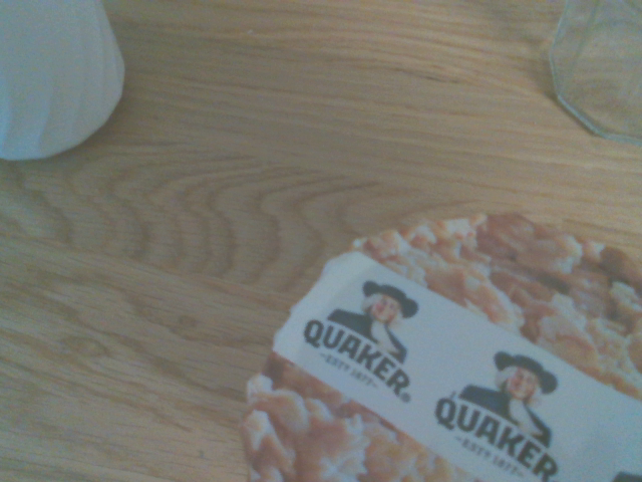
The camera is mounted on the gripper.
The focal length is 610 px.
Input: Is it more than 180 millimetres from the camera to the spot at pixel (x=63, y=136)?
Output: yes
